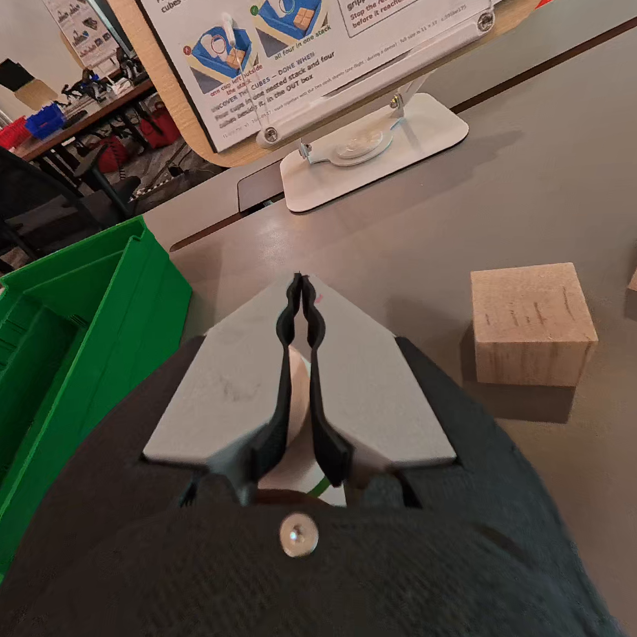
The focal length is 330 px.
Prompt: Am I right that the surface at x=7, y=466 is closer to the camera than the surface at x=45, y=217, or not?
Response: yes

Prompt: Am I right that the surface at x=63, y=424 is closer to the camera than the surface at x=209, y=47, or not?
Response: yes

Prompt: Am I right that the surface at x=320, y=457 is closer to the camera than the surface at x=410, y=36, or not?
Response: yes

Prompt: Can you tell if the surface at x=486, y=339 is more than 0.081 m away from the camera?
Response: yes

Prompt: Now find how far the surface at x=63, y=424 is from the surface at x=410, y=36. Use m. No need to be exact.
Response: ~0.38 m

